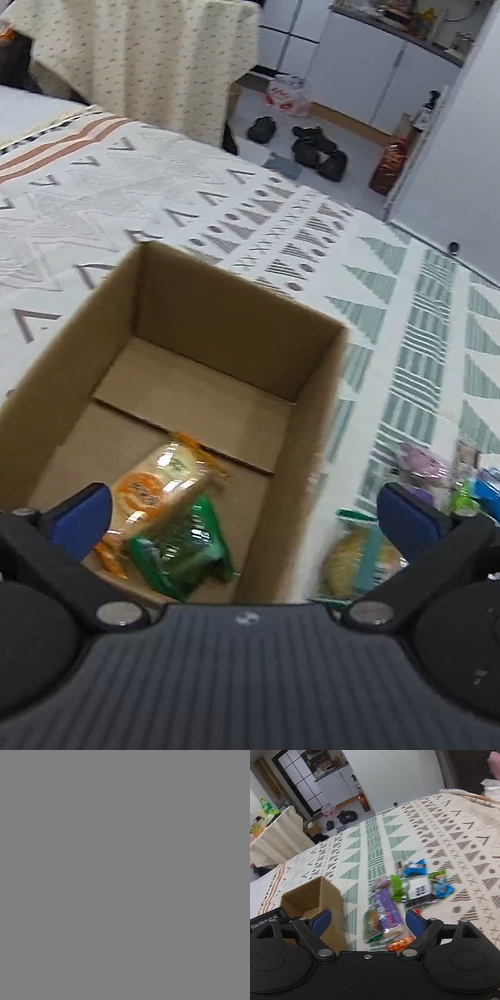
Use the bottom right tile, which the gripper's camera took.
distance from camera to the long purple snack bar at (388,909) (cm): 27.7
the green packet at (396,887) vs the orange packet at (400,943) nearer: orange packet
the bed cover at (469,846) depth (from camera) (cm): 31.2
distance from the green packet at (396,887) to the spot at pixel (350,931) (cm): 14.1
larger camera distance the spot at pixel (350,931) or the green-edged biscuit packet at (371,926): spot at pixel (350,931)
